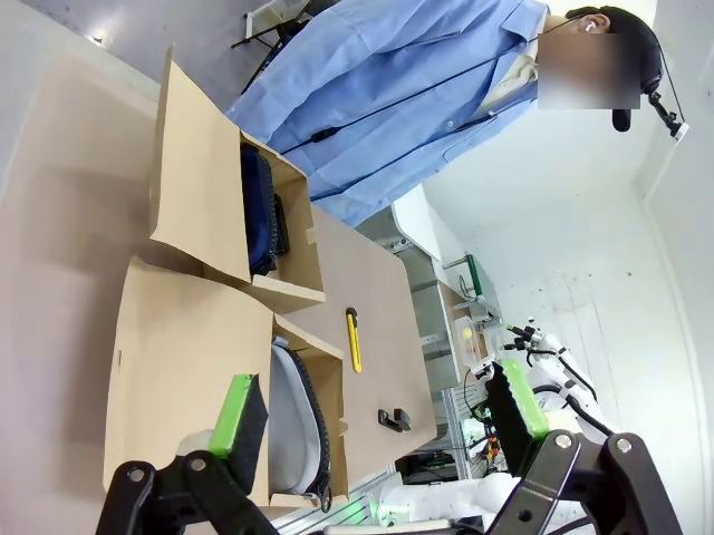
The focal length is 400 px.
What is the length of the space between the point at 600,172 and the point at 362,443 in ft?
10.390

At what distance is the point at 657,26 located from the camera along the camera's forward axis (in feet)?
6.292

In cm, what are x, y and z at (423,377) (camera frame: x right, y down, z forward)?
(20.4, 31.8, 120.0)

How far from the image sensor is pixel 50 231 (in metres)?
0.333

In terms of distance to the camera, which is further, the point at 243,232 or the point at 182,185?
the point at 243,232

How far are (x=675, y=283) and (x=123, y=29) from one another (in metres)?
4.067

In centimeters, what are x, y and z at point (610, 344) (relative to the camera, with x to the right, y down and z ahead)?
(200.4, 56.5, 272.8)

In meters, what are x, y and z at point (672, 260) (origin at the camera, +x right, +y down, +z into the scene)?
(2.583, -0.108, 2.605)

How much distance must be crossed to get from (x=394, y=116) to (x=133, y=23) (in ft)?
5.386

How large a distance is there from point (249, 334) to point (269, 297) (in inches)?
3.98

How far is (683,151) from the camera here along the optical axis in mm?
2217

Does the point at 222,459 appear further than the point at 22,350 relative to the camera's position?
No

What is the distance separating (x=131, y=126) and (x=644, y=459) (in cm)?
59.6

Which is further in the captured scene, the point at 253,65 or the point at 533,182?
the point at 533,182

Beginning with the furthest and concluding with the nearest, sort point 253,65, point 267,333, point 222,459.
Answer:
point 253,65
point 267,333
point 222,459

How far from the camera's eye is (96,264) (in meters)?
0.380

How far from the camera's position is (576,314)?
2947 millimetres

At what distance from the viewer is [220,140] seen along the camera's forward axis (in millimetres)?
497

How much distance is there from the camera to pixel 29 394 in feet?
0.884

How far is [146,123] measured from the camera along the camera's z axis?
1.622 ft

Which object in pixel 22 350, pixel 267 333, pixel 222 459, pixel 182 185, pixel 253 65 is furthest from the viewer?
pixel 253 65

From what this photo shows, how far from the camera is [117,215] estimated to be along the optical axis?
0.421 meters

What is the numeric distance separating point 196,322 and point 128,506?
0.345 m
